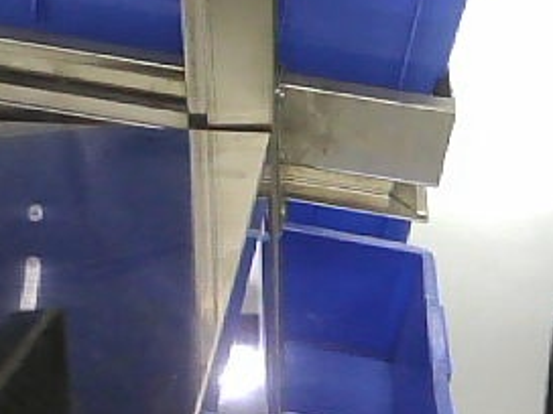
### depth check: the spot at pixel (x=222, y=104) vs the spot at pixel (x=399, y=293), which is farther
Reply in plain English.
The spot at pixel (x=399, y=293).

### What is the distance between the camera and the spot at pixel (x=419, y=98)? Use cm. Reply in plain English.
Its depth is about 76.2 centimetres.

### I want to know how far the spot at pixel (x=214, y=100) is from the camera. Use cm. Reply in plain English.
I'd estimate 70.8 centimetres.

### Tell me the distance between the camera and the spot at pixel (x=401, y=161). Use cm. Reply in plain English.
77.6 centimetres.

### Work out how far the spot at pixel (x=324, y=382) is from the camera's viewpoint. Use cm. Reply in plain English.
Around 134.6 centimetres.

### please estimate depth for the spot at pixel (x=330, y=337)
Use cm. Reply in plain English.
Approximately 139.5 centimetres.

